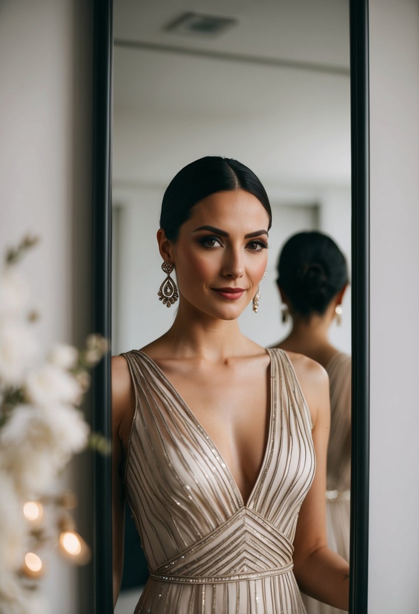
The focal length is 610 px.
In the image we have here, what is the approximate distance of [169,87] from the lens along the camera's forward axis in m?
1.13

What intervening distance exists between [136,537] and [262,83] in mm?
892

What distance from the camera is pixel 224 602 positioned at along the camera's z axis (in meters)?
1.08

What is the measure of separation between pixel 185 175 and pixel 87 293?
0.28 m

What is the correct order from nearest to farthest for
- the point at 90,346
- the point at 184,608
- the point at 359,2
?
the point at 90,346, the point at 184,608, the point at 359,2

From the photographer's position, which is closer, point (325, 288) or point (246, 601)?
point (246, 601)

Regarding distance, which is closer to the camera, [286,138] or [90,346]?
[90,346]

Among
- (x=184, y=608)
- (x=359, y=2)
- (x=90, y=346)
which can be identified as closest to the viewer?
(x=90, y=346)

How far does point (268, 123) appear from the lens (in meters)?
1.20

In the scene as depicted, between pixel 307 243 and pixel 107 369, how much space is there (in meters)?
0.49

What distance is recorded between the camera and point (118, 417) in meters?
1.08

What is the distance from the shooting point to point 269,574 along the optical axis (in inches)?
44.0

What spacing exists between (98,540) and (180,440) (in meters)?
0.22

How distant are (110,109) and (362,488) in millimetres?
874

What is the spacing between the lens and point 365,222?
1.26 meters

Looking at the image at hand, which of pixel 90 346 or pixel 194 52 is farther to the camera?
pixel 194 52

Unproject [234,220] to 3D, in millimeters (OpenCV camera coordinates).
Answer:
(46, -159, 1126)

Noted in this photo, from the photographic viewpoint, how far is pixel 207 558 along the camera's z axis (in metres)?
1.07

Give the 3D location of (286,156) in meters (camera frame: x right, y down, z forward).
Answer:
(0.15, -0.30, 1.22)

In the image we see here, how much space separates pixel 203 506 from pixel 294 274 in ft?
1.60

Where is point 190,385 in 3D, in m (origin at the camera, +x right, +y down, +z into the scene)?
(-0.03, 0.14, 1.12)

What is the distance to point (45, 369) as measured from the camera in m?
0.60

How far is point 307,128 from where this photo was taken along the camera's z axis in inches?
49.4
